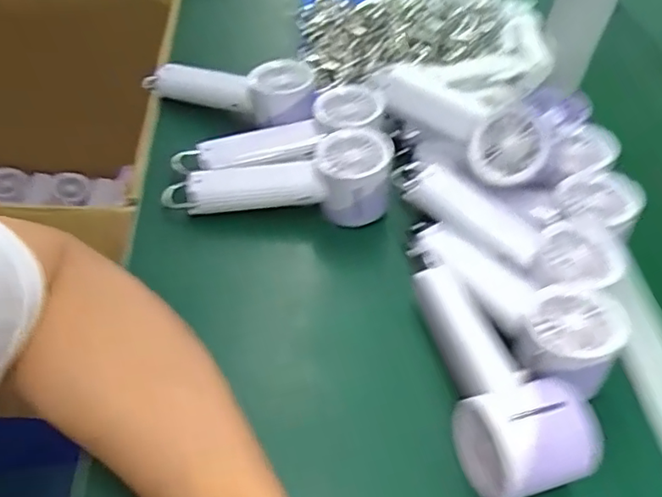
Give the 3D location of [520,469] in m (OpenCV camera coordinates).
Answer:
(0.112, 0.130, 0.351)

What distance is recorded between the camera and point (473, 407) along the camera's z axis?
1.220ft

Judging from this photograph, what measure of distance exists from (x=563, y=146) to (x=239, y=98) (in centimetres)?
30.8

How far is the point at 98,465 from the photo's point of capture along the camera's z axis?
1.170 ft

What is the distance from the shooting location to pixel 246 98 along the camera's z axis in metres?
0.574

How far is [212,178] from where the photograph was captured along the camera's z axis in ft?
1.719

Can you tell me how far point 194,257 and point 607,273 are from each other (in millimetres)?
340

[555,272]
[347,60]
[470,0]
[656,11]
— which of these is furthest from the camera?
[656,11]

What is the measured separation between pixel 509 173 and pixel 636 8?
1.081 metres

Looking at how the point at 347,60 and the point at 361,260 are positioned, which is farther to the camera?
the point at 347,60

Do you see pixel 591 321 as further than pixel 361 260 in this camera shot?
No

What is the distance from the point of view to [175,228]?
0.519 metres

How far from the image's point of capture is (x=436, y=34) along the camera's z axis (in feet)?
2.102

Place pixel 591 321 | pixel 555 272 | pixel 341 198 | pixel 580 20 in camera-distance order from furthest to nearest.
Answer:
pixel 580 20, pixel 341 198, pixel 555 272, pixel 591 321

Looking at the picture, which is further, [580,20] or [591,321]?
[580,20]

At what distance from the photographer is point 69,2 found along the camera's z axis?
79.9 centimetres

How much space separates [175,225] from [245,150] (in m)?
0.093

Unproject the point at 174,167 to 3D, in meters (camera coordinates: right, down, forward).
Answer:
(-0.140, -0.072, 0.529)

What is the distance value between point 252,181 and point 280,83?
0.111 m

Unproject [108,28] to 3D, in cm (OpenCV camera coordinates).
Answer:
(-30.4, -30.1, 81.4)

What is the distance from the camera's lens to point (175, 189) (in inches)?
20.51

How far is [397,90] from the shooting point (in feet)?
1.837

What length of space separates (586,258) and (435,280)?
0.382ft
